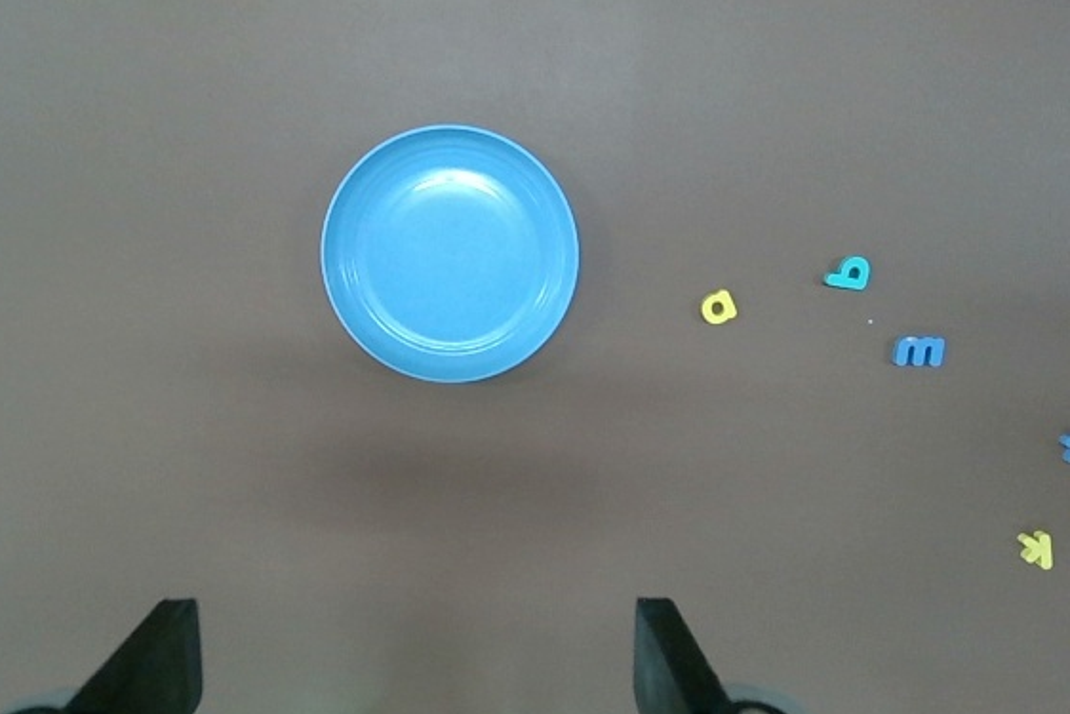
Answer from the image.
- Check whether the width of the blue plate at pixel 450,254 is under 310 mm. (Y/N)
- Y
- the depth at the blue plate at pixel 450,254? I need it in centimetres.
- The camera is 58.5 cm from the blue plate at pixel 450,254.
